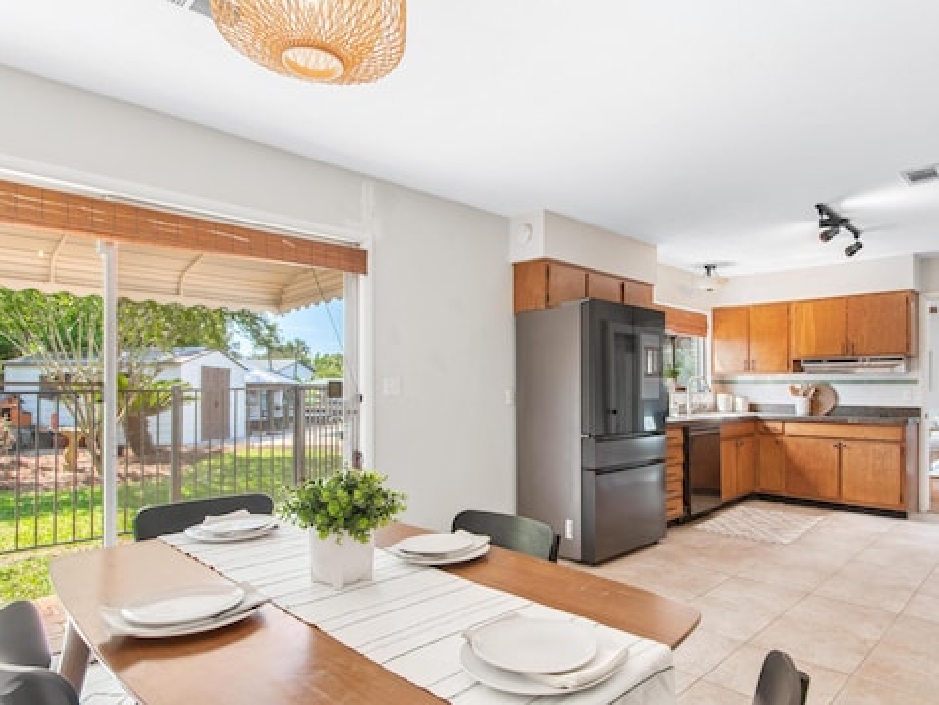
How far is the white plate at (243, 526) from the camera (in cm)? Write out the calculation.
Opposite edges: (201, 524), (276, 520)
Real span ≈ 23.8 cm
Span in pixels = √((276 − 201)² + (524 − 520)²) = 75 px
Focal length ≈ 600 px
Distance = focal length × real span / span in pixels = 600 × 23.8 / 75 = 190.4 cm
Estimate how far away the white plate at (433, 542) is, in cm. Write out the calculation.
Opposite edges: (392, 547), (483, 542)
Real span ≈ 25.3 cm
Span in pixels = √((483 − 392)² + (547 − 542)²) = 91 px
Distance = focal length × real span / span in pixels = 600 × 25.3 / 91 = 166.8 cm
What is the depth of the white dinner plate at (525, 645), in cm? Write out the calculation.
Opposite edges: (467, 640), (599, 649)
Real span ≈ 23.3 cm
Span in pixels = √((599 − 467)² + (649 − 640)²) = 132 px
Distance = focal length × real span / span in pixels = 600 × 23.3 / 132 = 105.9 cm
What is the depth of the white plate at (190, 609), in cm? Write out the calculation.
Opposite edges: (121, 620), (246, 595)
Real span ≈ 26.0 cm
Span in pixels = √((246 − 121)² + (620 − 595)²) = 127 px
Distance = focal length × real span / span in pixels = 600 × 26.0 / 127 = 122.8 cm
